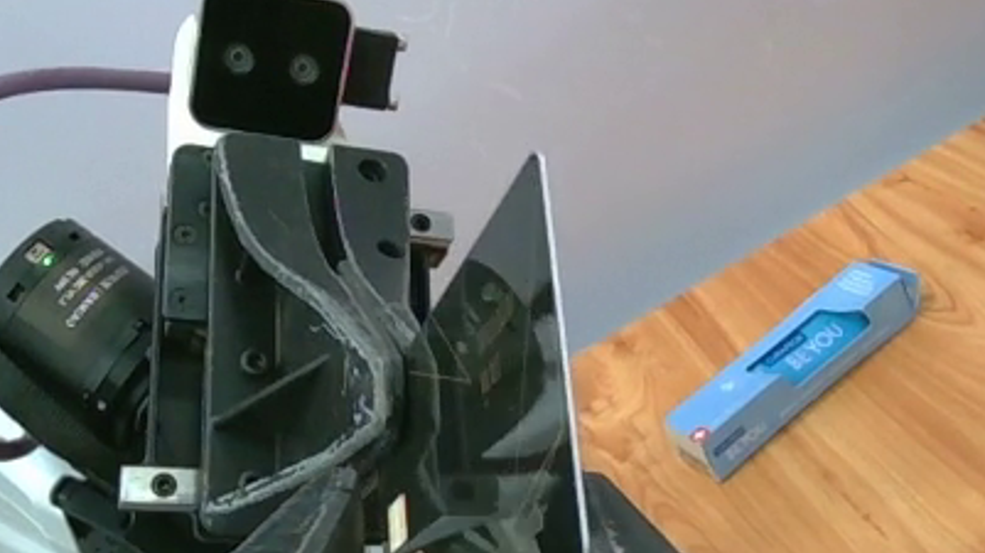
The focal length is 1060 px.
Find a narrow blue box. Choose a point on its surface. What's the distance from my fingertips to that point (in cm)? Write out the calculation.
Where the fingertips would meet: at (416, 503), depth ≈ 14.9 cm
Narrow blue box: at (856, 313), depth ≈ 60.9 cm
Ahead = object depth − fingertip depth = 60.9 − 14.9 = 46.0 cm
Right of the fingertips ≈ 23.6 cm
Down from the fingertips ≈ -5.4 cm
Distance = √(ahead² + right² + down²) = √(46.0² + 23.6² + (-5.4)²) = 52.0 cm
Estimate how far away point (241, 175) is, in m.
0.257
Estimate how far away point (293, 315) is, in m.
0.245
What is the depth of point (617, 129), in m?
0.738
